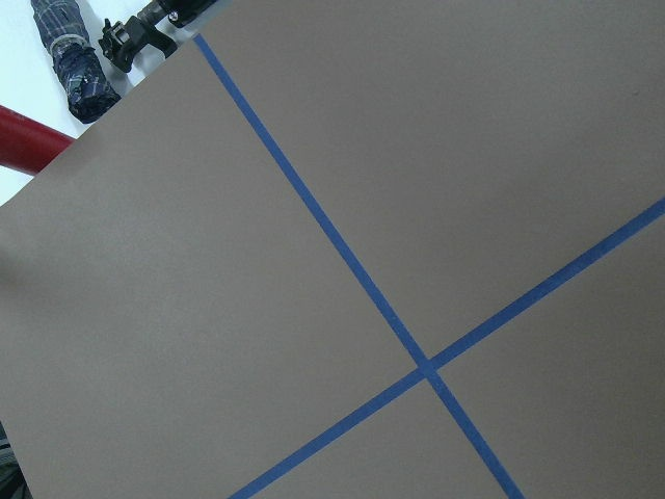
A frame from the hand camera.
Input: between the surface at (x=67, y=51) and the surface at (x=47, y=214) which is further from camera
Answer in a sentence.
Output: Measured from the camera, the farther of the surface at (x=67, y=51) and the surface at (x=47, y=214) is the surface at (x=67, y=51).
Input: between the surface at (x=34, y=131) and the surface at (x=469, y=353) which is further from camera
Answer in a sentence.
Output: Measured from the camera, the farther of the surface at (x=34, y=131) and the surface at (x=469, y=353) is the surface at (x=34, y=131).
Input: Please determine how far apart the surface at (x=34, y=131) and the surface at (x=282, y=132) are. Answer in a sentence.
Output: The real-world distance between the surface at (x=34, y=131) and the surface at (x=282, y=132) is approximately 30cm.
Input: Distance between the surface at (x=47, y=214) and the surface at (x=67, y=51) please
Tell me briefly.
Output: The surface at (x=47, y=214) and the surface at (x=67, y=51) are 23cm apart.
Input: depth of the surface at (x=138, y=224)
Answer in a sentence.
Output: In camera coordinates, the surface at (x=138, y=224) has a depth of 49cm.
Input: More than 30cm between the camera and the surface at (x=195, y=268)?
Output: yes
